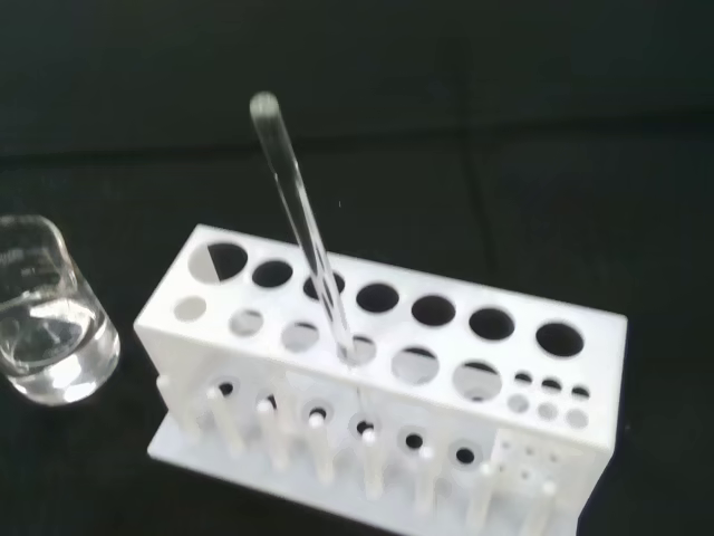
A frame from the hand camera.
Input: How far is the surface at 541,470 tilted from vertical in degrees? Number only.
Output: 85
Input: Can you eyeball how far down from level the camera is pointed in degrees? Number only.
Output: 50
